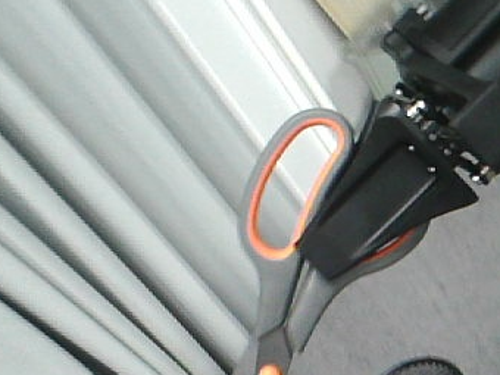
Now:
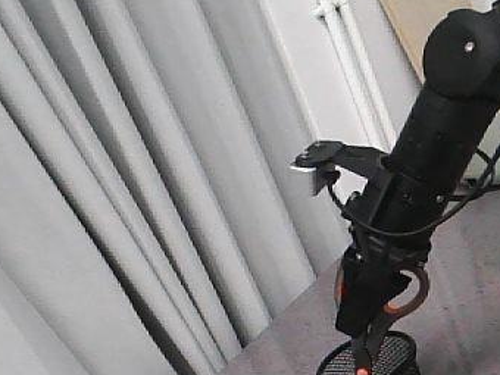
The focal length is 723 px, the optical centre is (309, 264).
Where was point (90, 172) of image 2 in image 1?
out of view
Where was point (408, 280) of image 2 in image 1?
moved
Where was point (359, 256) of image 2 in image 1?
moved
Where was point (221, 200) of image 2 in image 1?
[152, 217]
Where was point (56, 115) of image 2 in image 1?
out of view
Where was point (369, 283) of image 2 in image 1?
moved
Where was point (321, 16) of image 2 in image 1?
out of view
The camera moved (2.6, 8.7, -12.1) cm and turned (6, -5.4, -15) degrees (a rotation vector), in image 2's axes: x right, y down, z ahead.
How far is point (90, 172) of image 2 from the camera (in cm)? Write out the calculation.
Match in image 1: out of view, so can't triangulate
Estimated depth ≈ 82.7 cm
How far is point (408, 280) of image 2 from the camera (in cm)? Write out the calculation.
Match in image 1: it moved, so can't triangulate
Estimated depth ≈ 57.1 cm
